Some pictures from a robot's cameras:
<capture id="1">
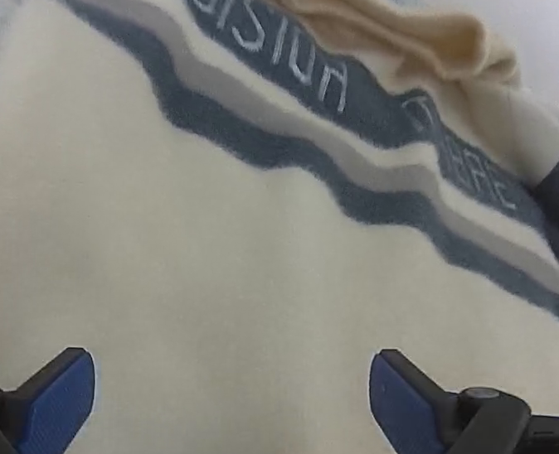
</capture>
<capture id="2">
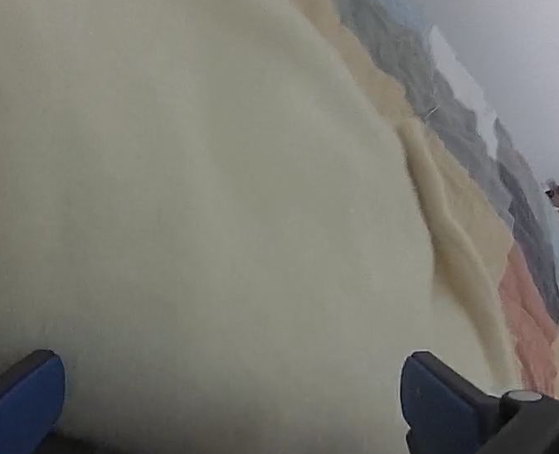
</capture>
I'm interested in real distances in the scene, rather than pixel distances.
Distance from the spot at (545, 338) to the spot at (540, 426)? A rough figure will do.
About 695mm.
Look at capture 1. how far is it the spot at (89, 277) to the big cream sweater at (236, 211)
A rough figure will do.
approx 85mm
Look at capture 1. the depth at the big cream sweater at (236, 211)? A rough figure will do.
270mm, roughly.
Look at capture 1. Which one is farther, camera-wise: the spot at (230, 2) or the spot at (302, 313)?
the spot at (230, 2)
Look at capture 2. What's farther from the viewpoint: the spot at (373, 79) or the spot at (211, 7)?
The spot at (373, 79) is further away.
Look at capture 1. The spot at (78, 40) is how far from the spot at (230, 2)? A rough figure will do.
About 150mm apart.
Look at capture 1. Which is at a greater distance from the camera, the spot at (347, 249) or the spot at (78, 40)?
The spot at (347, 249) is further.
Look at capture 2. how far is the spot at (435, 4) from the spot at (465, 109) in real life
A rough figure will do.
Estimated: 609mm.
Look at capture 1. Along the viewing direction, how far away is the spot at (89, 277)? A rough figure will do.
About 201mm from the camera.
